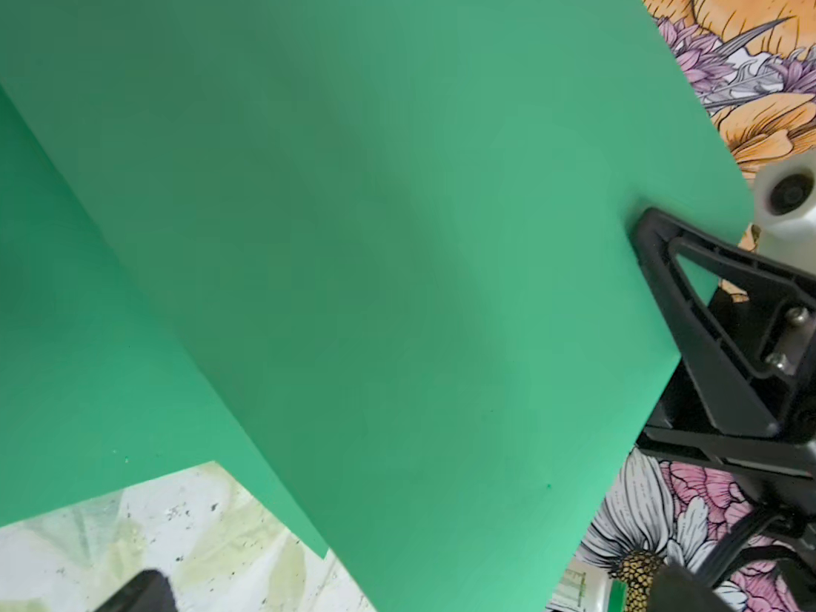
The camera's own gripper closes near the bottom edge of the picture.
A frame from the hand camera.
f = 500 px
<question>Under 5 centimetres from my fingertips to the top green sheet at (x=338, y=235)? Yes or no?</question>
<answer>No.</answer>
